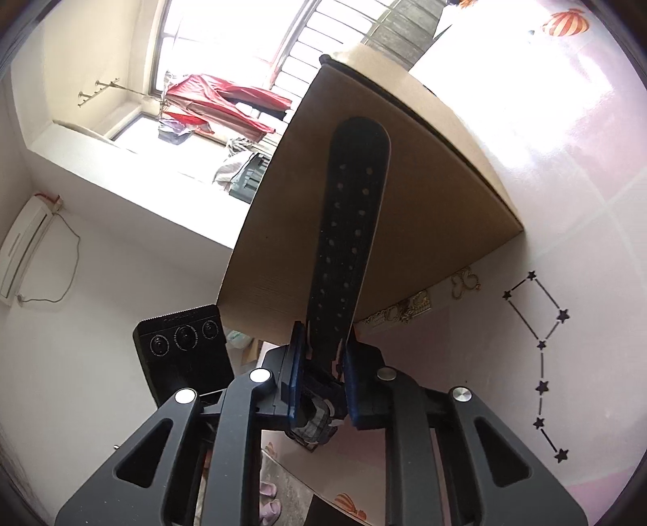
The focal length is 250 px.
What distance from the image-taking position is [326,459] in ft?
0.558

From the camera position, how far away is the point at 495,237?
10.1 centimetres

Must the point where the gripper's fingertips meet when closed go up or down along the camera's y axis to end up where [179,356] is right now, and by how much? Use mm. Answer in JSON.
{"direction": "down", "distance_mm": 30}

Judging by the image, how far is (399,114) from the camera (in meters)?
0.066

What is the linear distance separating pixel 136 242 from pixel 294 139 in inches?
65.72

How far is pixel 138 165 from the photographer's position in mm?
1027

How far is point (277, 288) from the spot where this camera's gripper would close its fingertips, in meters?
0.052

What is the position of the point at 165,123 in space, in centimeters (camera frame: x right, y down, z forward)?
(-127.2, -120.0, 149.5)

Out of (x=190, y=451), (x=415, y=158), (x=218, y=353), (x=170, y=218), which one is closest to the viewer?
(x=190, y=451)

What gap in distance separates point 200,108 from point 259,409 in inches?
71.85

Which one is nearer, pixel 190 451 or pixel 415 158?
pixel 190 451

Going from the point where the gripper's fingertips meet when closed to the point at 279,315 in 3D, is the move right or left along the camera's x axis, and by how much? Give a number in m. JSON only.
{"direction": "left", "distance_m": 0.035}

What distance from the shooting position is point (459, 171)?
7.9 cm

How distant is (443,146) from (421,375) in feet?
0.371

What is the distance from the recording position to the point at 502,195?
0.286ft

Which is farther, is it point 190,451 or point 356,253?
point 356,253

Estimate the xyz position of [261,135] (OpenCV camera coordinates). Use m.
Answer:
(-0.380, -0.861, 1.408)

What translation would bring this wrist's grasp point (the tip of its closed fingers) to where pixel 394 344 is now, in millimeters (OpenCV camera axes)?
(47, 13, 25)

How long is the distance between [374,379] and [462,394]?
34mm

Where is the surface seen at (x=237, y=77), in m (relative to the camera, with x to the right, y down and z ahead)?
(-0.761, -1.758, 1.694)

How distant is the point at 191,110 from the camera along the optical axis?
1273 mm

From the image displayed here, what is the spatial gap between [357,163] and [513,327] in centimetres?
9.3

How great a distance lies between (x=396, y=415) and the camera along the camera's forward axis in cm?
6.5

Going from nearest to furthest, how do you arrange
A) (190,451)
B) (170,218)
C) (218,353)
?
(190,451) → (218,353) → (170,218)

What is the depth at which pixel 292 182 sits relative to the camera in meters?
0.095

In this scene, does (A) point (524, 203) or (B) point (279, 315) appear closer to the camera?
(A) point (524, 203)
